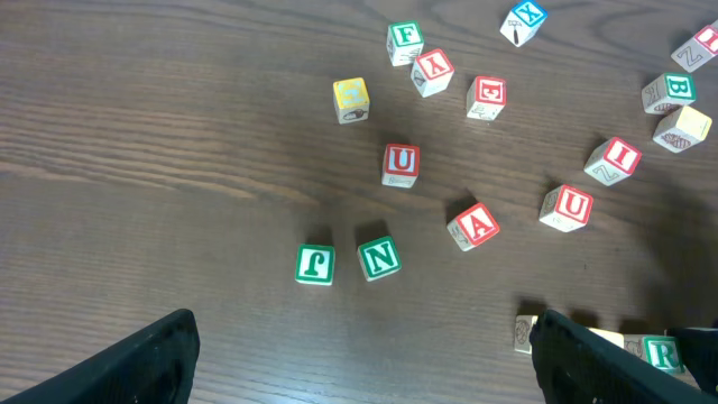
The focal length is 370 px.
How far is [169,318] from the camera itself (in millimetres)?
86

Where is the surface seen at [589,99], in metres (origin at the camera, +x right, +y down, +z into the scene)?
(0.250, -0.113, 0.396)

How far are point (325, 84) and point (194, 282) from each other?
234 millimetres

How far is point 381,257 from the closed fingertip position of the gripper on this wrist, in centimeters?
21.1

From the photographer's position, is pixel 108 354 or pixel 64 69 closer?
pixel 108 354

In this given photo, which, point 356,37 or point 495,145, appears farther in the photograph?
point 356,37

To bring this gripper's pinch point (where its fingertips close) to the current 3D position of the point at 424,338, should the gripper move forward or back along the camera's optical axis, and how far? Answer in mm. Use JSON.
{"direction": "forward", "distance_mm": 221}

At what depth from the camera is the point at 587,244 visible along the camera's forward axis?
1.141 ft

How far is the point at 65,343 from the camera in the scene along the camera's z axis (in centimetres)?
30.2

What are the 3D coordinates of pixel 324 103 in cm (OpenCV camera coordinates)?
(-3.8, -10.3, 37.9)

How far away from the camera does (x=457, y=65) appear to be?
40.1 cm

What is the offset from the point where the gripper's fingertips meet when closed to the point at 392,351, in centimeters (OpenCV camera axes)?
(2.7, 9.4, 21.7)

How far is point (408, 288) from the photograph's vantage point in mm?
328

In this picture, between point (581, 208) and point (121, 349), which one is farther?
point (581, 208)

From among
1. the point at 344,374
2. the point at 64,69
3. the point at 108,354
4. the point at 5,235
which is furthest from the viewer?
the point at 64,69

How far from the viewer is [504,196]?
1.175ft

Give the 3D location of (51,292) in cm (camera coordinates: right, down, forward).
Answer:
(-27.0, 7.8, 31.3)

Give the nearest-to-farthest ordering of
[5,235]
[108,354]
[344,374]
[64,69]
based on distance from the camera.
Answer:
1. [108,354]
2. [344,374]
3. [5,235]
4. [64,69]

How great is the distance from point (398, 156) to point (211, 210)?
0.595ft

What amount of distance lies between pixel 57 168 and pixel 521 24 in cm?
49.2

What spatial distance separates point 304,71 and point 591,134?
31.3 centimetres

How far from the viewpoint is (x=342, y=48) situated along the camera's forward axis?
0.40 meters

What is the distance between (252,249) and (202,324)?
0.08 metres

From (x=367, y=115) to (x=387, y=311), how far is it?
191 mm

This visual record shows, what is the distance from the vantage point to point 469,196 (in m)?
0.36

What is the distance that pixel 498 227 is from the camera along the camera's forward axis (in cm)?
31.5

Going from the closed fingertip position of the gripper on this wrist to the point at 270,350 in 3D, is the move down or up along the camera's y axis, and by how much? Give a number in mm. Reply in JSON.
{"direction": "down", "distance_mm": 92}
